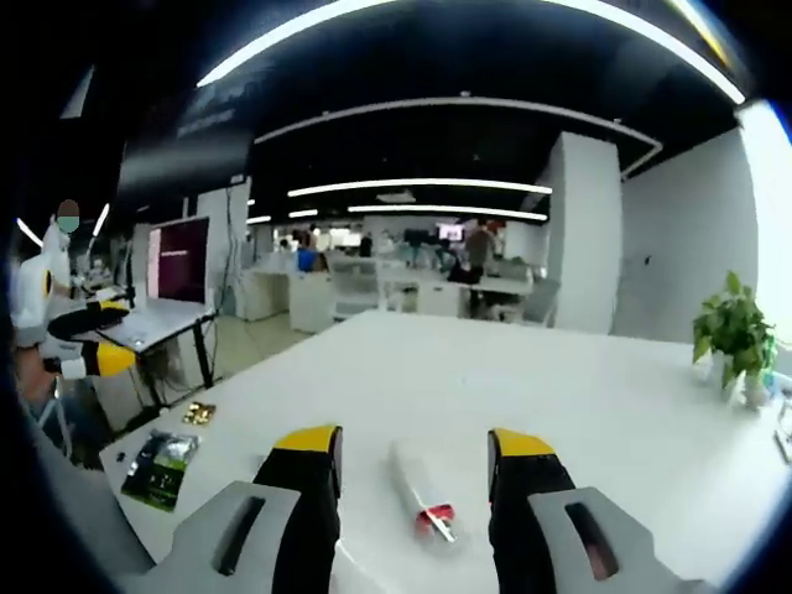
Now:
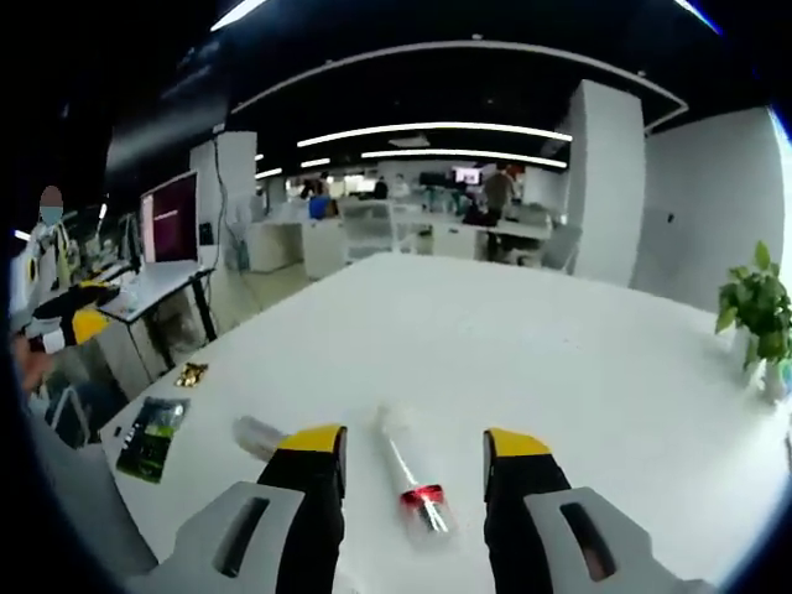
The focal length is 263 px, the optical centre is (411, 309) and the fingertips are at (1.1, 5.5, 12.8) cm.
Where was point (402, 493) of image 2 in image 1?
[416, 514]
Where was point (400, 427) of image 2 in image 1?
[409, 460]
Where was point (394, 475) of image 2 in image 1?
[407, 500]
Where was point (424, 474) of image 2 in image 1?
[433, 496]
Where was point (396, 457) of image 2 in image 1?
[407, 483]
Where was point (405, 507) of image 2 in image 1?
[419, 525]
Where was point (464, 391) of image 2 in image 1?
[461, 431]
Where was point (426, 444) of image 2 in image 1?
[434, 473]
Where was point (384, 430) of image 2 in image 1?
[396, 462]
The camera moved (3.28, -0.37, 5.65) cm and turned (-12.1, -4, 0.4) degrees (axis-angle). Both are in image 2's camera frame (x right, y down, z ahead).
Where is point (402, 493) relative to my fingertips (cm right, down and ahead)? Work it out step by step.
Match in image 1: (416, 514)
Lens distortion: too large to triangulate
Estimated depth ≈ 18.2 cm
Right of the camera ≈ -0.8 cm
Down from the camera ≈ 15.5 cm
From the fingertips = (right, down, depth) − fingertips = (-0.8, 15.5, 18.2) − (1.1, 5.5, 12.8) = (-1.9, 10.0, 5.4) cm
Between the fingers? no
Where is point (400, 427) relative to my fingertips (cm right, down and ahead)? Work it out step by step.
Match in image 1: (409, 460)
Lens distortion: too large to triangulate
Estimated depth ≈ 24.4 cm
Right of the camera ≈ -1.2 cm
Down from the camera ≈ 11.8 cm
From the fingertips = (right, down, depth) − fingertips = (-1.2, 11.8, 24.4) − (1.1, 5.5, 12.8) = (-2.3, 6.3, 11.6) cm
Between the fingers? no
